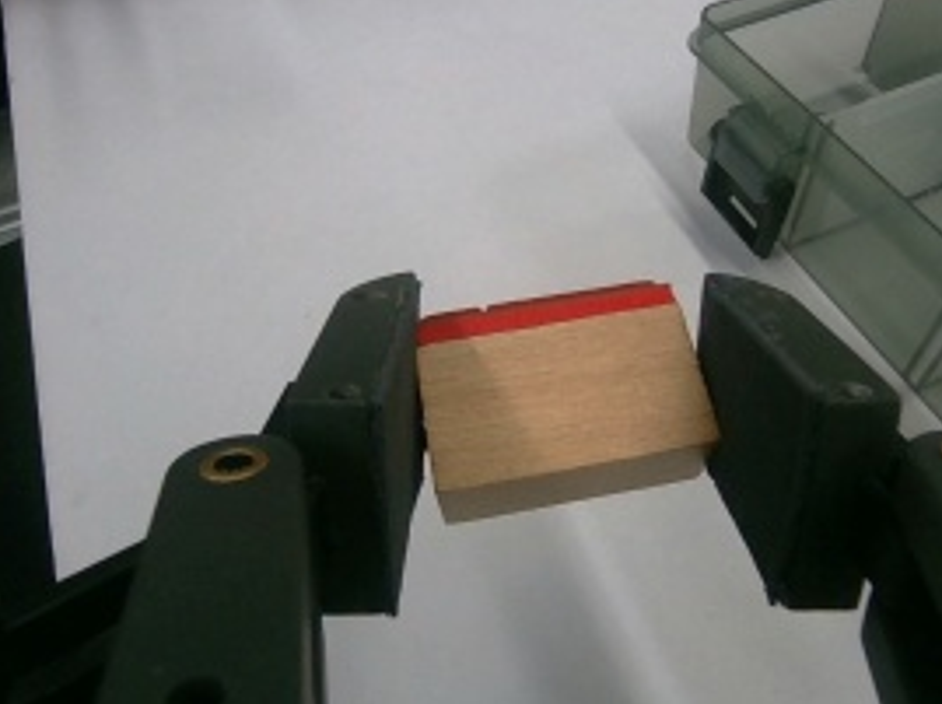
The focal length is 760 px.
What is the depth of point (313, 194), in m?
0.222
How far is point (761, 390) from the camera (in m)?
0.081
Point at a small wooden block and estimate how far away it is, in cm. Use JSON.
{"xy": [562, 380], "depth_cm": 9.7}
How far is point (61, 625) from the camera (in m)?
0.065
